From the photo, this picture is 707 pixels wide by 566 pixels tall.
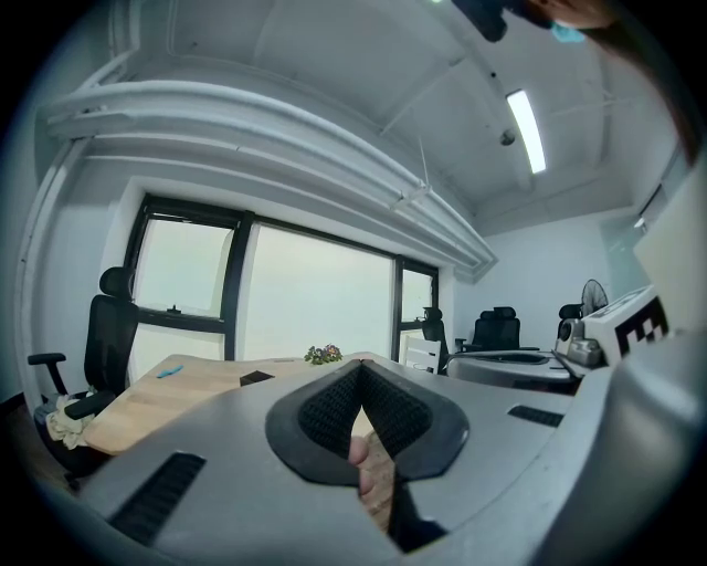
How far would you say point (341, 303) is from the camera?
62.73 inches

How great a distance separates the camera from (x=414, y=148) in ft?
6.115

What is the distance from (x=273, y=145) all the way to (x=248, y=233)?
661 millimetres

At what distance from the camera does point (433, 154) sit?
190.5 cm

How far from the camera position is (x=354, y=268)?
1710 millimetres

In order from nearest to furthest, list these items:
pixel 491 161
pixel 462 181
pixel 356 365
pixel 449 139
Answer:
pixel 356 365 < pixel 449 139 < pixel 491 161 < pixel 462 181

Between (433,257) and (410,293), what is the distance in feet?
1.825

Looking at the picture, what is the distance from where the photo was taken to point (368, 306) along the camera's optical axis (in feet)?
5.785

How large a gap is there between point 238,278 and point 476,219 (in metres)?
3.899

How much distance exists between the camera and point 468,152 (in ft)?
5.644

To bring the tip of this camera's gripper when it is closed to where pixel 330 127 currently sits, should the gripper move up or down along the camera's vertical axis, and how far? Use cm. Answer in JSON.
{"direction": "up", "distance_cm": 85.5}

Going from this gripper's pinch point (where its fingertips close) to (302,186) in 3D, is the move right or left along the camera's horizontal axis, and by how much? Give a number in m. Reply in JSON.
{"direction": "left", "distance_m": 0.420}

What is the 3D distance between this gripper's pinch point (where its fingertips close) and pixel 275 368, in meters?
0.924

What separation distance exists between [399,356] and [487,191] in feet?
10.613

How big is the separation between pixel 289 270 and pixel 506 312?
259.6cm

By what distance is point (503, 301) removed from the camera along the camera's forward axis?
7.455 ft

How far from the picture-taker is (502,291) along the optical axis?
2315 millimetres

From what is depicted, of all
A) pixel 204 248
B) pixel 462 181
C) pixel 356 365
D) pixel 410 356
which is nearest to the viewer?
pixel 356 365

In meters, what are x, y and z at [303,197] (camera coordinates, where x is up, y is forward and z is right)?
(0.622, 1.134, -0.399)

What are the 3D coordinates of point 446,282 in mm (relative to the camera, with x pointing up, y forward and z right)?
(-27, 2315, 1345)

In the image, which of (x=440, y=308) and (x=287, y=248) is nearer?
(x=287, y=248)

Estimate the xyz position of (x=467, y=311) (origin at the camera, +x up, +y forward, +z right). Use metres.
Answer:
(-0.516, 2.486, 1.871)

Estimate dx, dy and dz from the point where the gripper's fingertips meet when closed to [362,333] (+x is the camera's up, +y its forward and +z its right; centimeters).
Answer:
(-49.8, 158.5, 5.5)

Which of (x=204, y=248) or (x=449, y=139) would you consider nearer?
(x=204, y=248)

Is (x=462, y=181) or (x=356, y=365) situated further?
(x=462, y=181)

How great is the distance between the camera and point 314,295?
4.760ft

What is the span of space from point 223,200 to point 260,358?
1.239m
